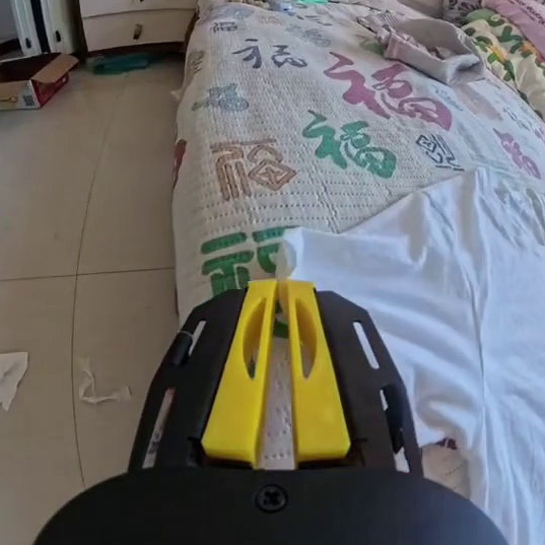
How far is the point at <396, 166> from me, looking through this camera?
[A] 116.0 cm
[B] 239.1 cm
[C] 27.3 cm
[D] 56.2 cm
C
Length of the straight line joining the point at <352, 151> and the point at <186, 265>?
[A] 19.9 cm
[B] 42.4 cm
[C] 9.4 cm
A
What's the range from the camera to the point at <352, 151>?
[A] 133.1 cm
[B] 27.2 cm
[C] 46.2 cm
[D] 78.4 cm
B
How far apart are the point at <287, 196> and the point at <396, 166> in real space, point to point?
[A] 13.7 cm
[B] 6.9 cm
A
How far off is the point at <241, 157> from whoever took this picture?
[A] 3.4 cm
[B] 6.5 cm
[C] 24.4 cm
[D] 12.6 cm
C
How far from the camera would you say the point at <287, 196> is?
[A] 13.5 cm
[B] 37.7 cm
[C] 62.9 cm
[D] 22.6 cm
D
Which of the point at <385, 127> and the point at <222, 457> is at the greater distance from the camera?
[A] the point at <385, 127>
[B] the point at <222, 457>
A
